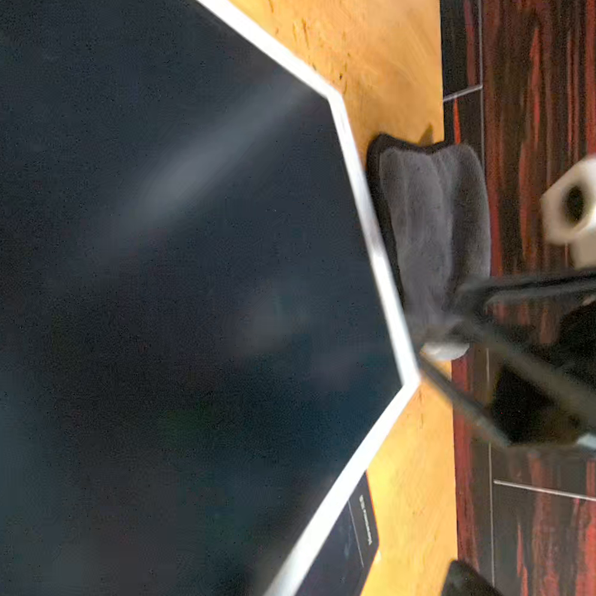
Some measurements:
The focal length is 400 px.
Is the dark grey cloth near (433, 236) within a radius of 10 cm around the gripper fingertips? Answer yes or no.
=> No.
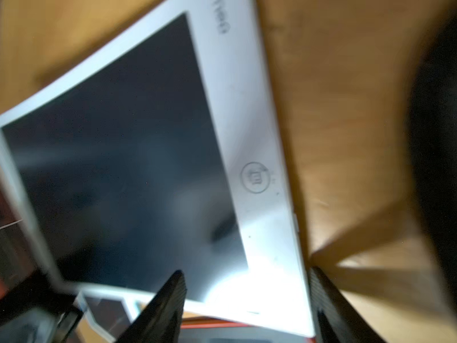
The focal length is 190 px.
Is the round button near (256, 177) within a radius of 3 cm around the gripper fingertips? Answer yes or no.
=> No.
